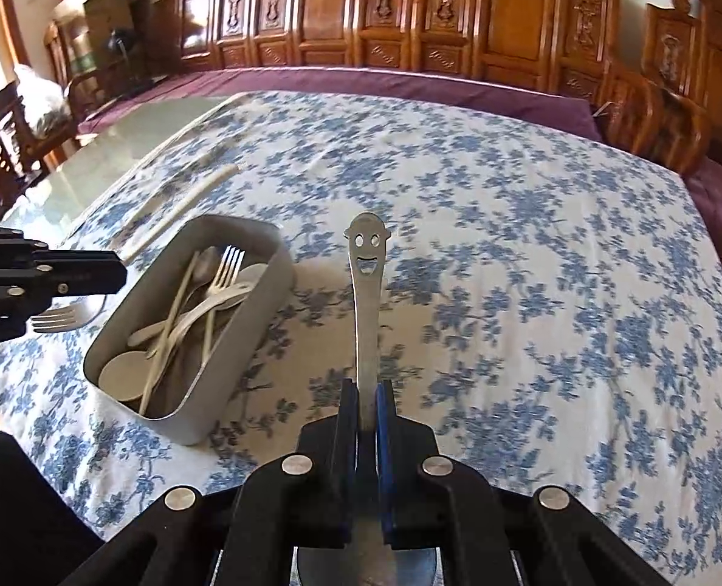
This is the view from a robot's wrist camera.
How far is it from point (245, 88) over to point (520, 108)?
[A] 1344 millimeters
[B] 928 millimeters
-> B
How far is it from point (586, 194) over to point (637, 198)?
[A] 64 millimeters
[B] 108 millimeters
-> B
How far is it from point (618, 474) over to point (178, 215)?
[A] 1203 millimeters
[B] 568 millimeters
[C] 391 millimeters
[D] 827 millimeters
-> B
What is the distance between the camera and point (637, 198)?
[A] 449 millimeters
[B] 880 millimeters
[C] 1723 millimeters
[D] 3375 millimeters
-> A
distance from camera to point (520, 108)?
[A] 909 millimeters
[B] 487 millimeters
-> A
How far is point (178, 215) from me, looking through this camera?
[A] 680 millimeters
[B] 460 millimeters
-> B
